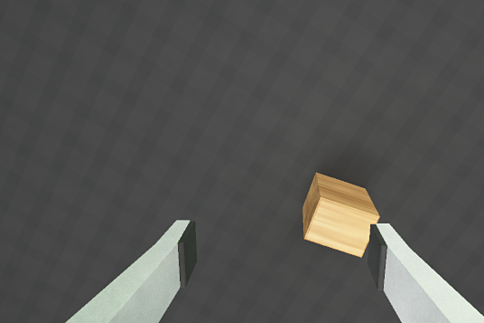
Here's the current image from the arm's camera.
* **end effector aim correction toward the surface at (60, 94) (centimetres; use signs: + is right and up):** [-19.6, 4.3]
* **the block at (339, 215) left/right from fingers (centimetres; use signs: + is right):** 4.2
* **end effector approach offset of the surface at (69, 221) (centimetres):** 17.1
* **forward gap from the fingertips along the gripper's axis to the block at (339, 215) (centimetres):** 10.8
* **TCP centering move for the surface at (43, 36) (centimetres; positive means right and up):** [-20.3, 9.2]
* **the surface at (69, 221) lateral side vs the fingertips:** left
* **tool tip to the surface at (43, 36) along axis (centimetres):** 16.9
